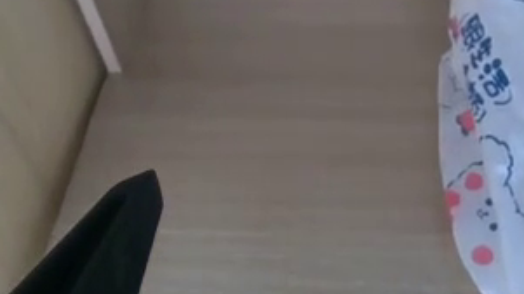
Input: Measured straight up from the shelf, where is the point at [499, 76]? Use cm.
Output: It's 10.5 centimeters up.
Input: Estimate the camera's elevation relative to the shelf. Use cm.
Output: It's 42.8 centimeters up.
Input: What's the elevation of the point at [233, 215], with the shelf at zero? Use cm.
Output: It's 0.0 centimeters up.
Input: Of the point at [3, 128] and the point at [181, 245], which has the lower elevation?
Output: The point at [181, 245] is lower.
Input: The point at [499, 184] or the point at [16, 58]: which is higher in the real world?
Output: It's the point at [16, 58].
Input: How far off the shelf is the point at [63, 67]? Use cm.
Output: Its height is 5.3 centimeters.
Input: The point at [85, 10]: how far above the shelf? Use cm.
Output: It's 7.8 centimeters up.
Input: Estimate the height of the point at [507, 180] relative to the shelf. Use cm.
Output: It's 7.0 centimeters up.
